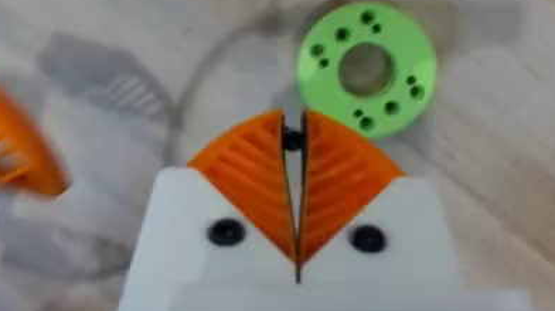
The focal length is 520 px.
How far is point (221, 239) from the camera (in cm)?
14.1
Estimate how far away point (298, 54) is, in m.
0.349
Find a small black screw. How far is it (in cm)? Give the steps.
Position in the image: (225, 231)
Endpoints: (207, 232), (244, 232)
Size in the image = 244 - 207 = 37 px
Actual size: about 1.0 cm
Depth = focal length * actual size / size in the image = 520 * 1.0 / 37 = 14.1 cm
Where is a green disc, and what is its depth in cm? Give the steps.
Position in the image: (364, 28)
Endpoints: (308, 35), (429, 97)
Size in the image = sqrt((429 - 308)^2 + (97 - 35)^2) = 136 px
Actual size: about 8.7 cm
Depth = focal length * actual size / size in the image = 520 * 8.7 / 136 = 33.3 cm
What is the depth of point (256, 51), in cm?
34.9
